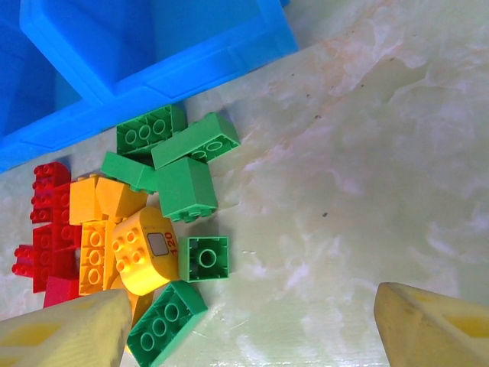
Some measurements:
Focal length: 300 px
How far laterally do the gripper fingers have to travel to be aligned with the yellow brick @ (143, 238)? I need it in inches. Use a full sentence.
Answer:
The horizontal offset in the image from the tool tip to the yellow brick @ (143, 238) is 3.1 inches to the left.
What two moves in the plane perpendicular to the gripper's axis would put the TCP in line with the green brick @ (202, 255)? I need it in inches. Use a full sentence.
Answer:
The in-plane displacement from the gripper axis to the green brick @ (202, 255) amounts to 1.4 inches to the left and 2.8 inches down.
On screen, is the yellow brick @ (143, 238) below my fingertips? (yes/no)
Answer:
No.
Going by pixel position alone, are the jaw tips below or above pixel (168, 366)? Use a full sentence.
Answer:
The jaw tips appear above pixel (168, 366) in the 2D image.
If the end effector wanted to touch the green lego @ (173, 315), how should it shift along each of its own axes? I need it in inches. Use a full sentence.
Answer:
In the end effector's own frame, reaching the green lego @ (173, 315) takes a move of 2.2 inches to the left, 4.3 inches down and 3.6 inches forward.
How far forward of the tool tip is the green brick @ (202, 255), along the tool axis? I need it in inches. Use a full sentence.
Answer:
The forward offset of the green brick @ (202, 255) from the gripper's fingertips along the tool axis is 4.4 inches.
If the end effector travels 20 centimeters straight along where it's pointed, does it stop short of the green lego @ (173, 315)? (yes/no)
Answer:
No.
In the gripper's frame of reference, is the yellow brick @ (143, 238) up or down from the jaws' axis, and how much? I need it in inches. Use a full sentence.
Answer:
The TCP, moving up or down in the gripper frame to center on the yellow brick @ (143, 238), needs to go 2.2 inches down.
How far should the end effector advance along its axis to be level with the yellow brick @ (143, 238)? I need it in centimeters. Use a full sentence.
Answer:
Measured along the approach axis, the fingertips are short of the yellow brick @ (143, 238) by 11.4 centimeters.
